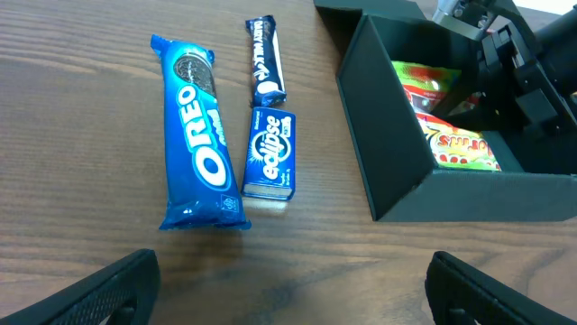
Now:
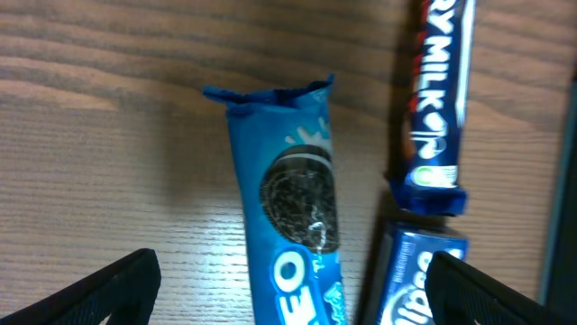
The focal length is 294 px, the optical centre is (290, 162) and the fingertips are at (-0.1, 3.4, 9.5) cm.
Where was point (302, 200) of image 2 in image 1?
[194, 69]
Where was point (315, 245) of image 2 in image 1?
[201, 87]
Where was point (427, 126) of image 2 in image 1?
[259, 68]
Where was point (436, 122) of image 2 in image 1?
[262, 67]
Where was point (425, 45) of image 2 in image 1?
[254, 46]
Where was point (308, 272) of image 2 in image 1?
[197, 95]
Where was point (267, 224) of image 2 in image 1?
[176, 77]
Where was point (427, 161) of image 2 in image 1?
[262, 81]
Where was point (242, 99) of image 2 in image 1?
[170, 42]
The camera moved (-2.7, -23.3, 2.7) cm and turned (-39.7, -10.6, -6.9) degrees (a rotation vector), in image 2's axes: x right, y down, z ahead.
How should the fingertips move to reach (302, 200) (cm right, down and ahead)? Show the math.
Same point in image 1: (194, 69)
Lens distortion: small
Corrected for the turn = (194, 69) rotated by (39.7, 10.6, 6.9) degrees = (243, -295)
Shift in y = -295 - 200 = -495 px
Pixels from centre = -295 - 162 = -457 px
Depth = (focal length * move down - pixels from centre * move ahead) / shift = (294 * (-23.3) - (-457) * 2.7) / (-495) = (-6850.2 - (-1233.9)) / (-495) = -5616.3 / (-495) = 11.3 cm
Right of the camera = (x - centre x) * depth / focal length = (302 - 290) * 11.3 / 294 = 0.5 cm
Down from the camera = (y - centre y) * depth / focal length = (200 - 162) * 11.3 / 294 = 1.5 cm
From the fingertips = (right, down, depth) - fingertips = (0.5, 1.5, 11.3) - (-0.1, 3.4, 9.5) = (0.6, -1.9, 1.8) cm
Between the fingers? no
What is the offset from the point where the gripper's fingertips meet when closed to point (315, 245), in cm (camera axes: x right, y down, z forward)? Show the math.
Same point in image 1: (201, 87)
Lens distortion: small
Corrected for the turn = (201, 87) rotated by (39.7, 10.6, 6.9) degrees = (255, -245)
Shift in y = -245 - 245 = -490 px
Pixels from centre = -245 - 162 = -407 px
Depth = (focal length * move down - pixels from centre * move ahead) / shift = (294 * (-23.3) - (-407) * 2.7) / (-490) = (-6850.2 - (-1098.9)) / (-490) = -5751.3 / (-490) = 11.7 cm
Right of the camera = (x - centre x) * depth / focal length = (315 - 290) * 11.7 / 294 = 1.0 cm
Down from the camera = (y - centre y) * depth / focal length = (245 - 162) * 11.7 / 294 = 3.3 cm
From the fingertips = (right, down, depth) - fingertips = (1.0, 3.3, 11.7) - (-0.1, 3.4, 9.5) = (1.1, -0.1, 2.2) cm
Between the fingers? no
